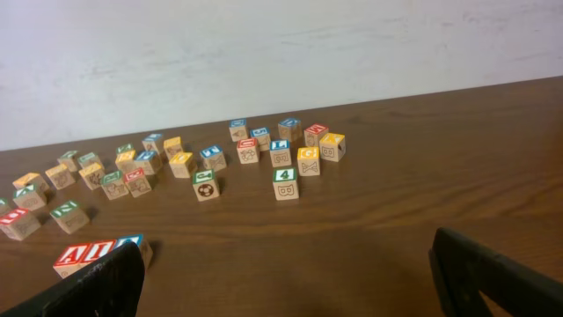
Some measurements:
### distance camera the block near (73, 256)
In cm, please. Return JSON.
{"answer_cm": 30.4}

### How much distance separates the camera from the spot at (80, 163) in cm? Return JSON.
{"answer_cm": 50.3}

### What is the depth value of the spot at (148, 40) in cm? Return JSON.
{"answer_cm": 55.6}

